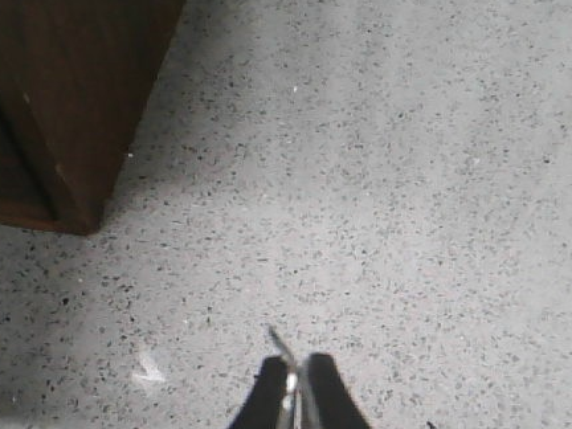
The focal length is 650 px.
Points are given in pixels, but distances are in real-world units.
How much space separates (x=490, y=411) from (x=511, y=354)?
2.7 centimetres

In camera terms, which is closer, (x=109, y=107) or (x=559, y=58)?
(x=109, y=107)

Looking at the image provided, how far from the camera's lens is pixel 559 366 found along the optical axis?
270 mm

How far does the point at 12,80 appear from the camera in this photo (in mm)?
215

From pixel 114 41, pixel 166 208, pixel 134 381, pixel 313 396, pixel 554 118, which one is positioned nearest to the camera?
pixel 313 396

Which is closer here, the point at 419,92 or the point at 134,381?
the point at 134,381

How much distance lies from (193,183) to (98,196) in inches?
1.81

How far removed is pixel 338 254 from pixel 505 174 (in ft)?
0.318

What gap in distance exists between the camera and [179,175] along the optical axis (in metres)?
0.323

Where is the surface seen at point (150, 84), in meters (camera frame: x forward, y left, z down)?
(0.348, 0.072, -0.069)

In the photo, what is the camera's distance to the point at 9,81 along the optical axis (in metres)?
0.216

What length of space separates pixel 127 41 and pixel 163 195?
7.3 centimetres

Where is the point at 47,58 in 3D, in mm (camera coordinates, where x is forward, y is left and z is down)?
(232, 84, -54)

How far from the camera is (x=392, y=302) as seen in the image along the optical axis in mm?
286

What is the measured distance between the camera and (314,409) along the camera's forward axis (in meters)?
0.093

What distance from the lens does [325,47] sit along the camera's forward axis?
1.226ft

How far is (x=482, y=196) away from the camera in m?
0.316

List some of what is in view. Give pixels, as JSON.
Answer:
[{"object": "grey metal point", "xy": [280, 346]}]
